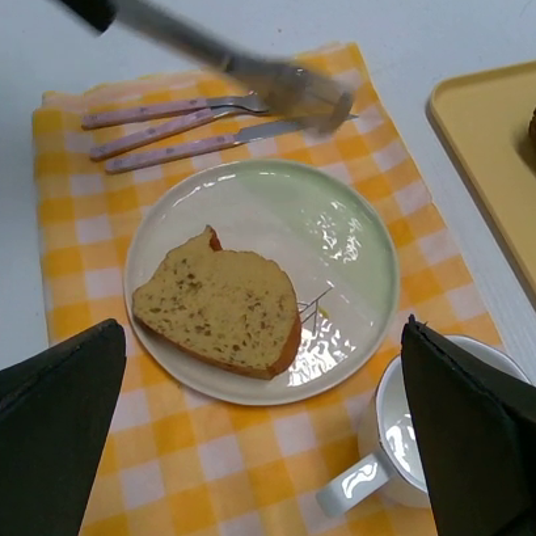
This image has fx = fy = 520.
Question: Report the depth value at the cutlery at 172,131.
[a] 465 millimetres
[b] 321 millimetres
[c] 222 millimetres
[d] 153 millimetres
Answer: a

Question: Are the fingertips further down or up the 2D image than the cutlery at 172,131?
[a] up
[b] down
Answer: b

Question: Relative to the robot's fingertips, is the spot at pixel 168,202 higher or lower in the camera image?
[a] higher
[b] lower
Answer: a

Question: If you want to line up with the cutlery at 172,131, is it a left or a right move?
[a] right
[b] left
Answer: b

